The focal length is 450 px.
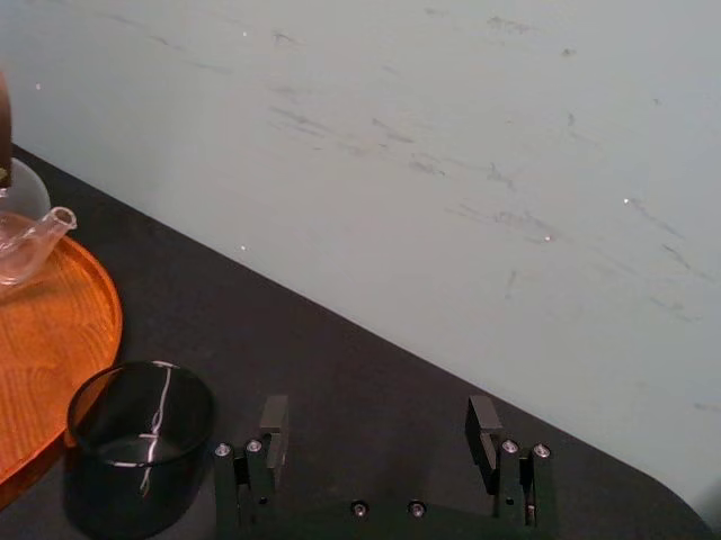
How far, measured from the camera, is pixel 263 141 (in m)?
0.41

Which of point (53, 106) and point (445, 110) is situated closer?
point (445, 110)

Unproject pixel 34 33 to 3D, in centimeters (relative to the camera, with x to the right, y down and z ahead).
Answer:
(-34.5, -25.7, 46.3)

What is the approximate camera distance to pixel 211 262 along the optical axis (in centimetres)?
45.3

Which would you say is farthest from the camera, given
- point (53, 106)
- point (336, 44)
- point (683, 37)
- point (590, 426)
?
point (53, 106)

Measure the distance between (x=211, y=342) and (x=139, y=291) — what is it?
0.08 m

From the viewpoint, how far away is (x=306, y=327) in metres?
0.41

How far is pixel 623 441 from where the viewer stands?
394mm

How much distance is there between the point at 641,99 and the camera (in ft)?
0.98

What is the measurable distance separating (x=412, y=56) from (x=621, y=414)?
13.78 inches

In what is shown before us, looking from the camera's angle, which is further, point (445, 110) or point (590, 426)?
point (590, 426)

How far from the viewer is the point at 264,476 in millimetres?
144

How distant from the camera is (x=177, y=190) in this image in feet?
1.53

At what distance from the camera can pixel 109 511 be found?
0.20 meters

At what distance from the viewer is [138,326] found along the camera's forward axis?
339 mm

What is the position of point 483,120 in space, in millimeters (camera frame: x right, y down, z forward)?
(92, -120, 339)

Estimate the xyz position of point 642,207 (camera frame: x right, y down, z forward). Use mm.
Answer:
(205, -51, 322)

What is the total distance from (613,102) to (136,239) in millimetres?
432

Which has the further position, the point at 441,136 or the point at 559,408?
the point at 559,408

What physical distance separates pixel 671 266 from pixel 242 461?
33.5cm

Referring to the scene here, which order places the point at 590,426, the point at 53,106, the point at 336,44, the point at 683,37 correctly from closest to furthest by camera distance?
the point at 683,37, the point at 336,44, the point at 590,426, the point at 53,106

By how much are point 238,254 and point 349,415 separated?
0.724ft

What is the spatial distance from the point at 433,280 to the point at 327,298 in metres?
0.11
